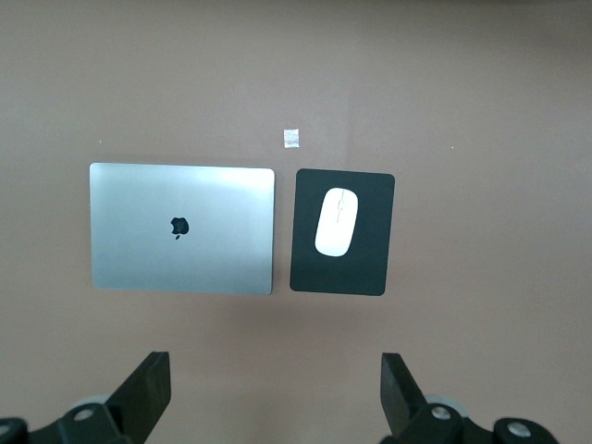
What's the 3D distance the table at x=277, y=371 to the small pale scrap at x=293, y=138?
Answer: About 40.5cm apart.
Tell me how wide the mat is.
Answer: About 16.2cm.
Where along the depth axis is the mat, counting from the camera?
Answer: Depth: 61.2cm.
